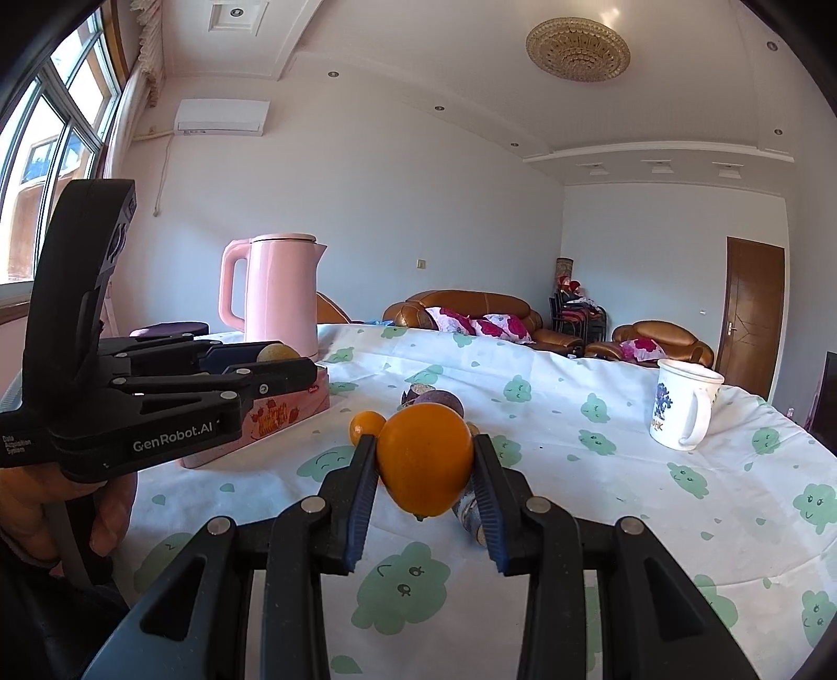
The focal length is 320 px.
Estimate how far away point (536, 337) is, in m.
3.425
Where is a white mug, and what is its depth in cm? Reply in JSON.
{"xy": [687, 388], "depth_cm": 27.2}
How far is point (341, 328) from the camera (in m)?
0.639
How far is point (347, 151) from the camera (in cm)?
241.1
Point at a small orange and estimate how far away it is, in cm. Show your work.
Pixel: (367, 421)
Edges: (349, 433), (383, 417)
Apparent size = sqrt((383 - 349)^2 + (433 - 417)^2) = 38 px
Actual size: about 3.4 cm
Depth = focal length * actual size / apparent size = 320 * 3.4 / 38 = 28.6 cm
